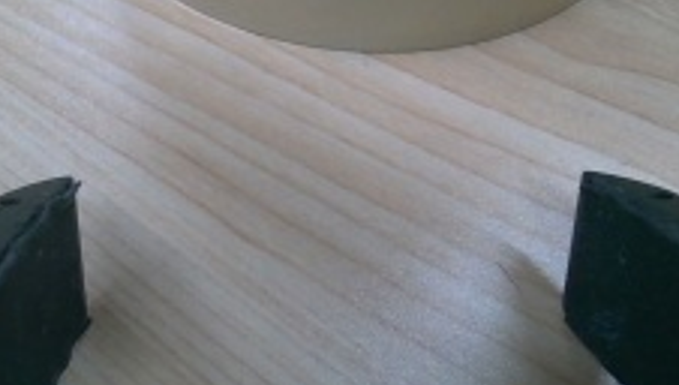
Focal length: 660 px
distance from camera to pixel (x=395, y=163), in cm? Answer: 11.9 cm
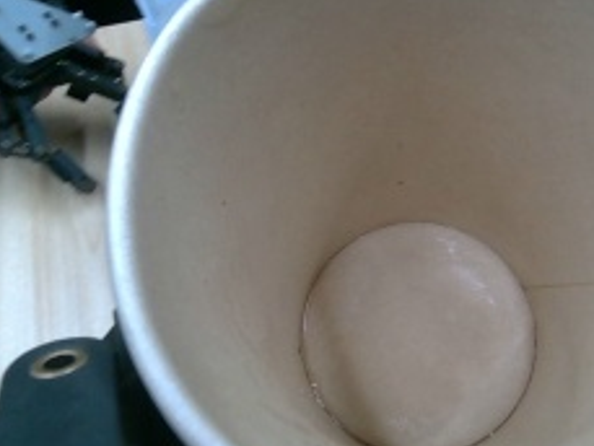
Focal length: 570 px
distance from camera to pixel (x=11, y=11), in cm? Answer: 41.5 cm
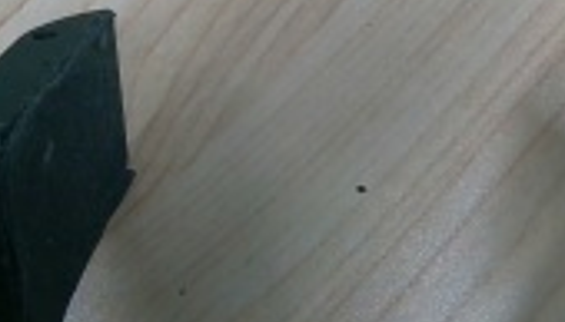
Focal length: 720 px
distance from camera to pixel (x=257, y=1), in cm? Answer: 11.5 cm
